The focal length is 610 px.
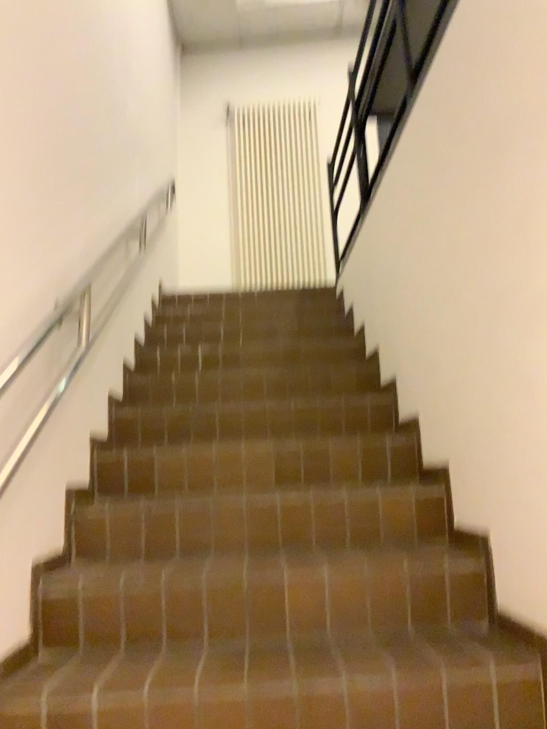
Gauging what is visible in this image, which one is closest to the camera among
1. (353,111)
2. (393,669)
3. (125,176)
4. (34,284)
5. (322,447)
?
(393,669)

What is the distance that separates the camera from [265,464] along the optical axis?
226 cm

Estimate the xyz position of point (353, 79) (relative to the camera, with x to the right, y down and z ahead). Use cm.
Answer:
(38, -130, 285)

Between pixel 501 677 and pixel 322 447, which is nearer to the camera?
pixel 501 677

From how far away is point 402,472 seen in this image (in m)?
2.25

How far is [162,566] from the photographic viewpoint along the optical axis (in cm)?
175

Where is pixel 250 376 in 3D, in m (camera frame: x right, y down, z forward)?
(-0.11, 0.10, 3.13)

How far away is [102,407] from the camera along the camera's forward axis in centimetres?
245

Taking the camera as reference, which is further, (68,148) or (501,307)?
(68,148)

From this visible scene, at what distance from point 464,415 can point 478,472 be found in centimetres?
17

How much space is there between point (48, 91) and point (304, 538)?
1564 millimetres

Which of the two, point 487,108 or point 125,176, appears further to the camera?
point 125,176

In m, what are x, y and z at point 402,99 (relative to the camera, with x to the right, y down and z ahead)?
(0.57, -1.13, 2.69)

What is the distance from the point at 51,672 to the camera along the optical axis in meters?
1.51

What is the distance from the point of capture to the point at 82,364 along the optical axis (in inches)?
84.4

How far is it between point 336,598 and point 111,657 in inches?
23.3

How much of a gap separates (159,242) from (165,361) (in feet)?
4.36

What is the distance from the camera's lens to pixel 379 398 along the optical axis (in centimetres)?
273

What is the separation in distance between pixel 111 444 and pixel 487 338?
1530mm

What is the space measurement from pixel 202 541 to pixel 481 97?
1.44 meters

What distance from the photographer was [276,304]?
4.38m

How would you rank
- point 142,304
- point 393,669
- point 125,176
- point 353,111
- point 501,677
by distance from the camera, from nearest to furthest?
1. point 501,677
2. point 393,669
3. point 353,111
4. point 125,176
5. point 142,304

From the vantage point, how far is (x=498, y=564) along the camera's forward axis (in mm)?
1519
